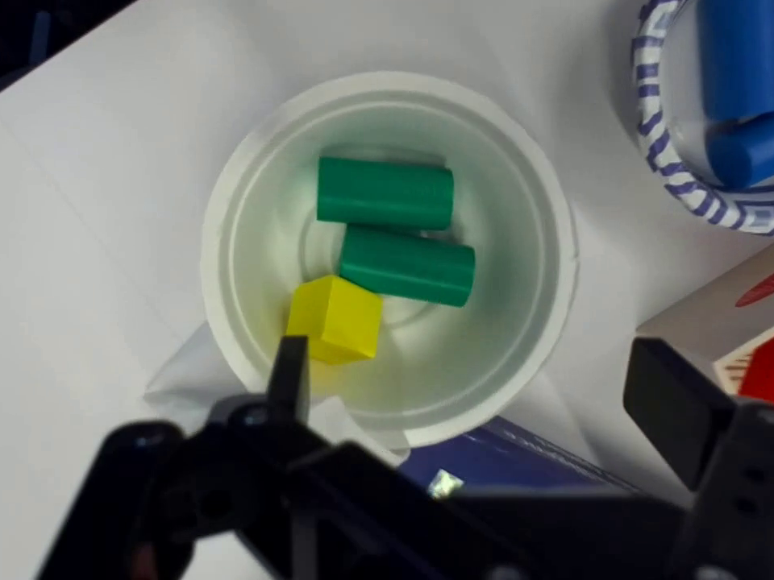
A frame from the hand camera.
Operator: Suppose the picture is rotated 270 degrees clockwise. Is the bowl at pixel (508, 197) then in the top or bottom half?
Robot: top
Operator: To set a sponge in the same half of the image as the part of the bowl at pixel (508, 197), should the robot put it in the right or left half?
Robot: right
